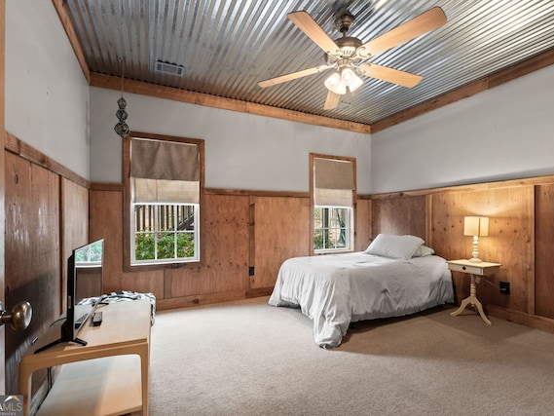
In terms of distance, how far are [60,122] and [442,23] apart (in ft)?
10.2

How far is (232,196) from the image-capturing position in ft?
14.3

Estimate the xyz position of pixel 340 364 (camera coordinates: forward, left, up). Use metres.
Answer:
(2.43, -0.54, -1.34)

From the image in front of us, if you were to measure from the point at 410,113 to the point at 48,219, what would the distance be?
5.14 m

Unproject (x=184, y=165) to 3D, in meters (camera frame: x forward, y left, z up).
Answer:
(4.05, 1.33, 0.61)

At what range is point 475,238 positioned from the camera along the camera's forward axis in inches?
142

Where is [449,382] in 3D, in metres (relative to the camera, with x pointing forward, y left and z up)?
(2.16, -1.30, -1.32)

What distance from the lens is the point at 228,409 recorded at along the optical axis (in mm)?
1861

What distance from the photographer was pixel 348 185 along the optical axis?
212 inches

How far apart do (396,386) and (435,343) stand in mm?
965

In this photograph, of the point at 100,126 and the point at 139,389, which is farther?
the point at 100,126

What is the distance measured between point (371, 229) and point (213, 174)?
3215mm

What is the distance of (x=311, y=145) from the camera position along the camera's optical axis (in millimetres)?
5065

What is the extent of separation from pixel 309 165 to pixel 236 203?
1.52m

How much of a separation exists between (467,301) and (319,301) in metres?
1.94

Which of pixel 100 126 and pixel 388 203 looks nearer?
pixel 100 126

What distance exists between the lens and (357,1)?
7.85ft

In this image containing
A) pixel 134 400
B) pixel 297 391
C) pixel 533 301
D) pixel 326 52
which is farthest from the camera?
pixel 533 301

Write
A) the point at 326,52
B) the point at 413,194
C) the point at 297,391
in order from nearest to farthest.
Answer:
the point at 297,391 → the point at 326,52 → the point at 413,194

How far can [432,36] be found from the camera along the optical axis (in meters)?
2.87

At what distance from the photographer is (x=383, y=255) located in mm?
4201

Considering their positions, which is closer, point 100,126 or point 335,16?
point 335,16

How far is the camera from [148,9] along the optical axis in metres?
2.48
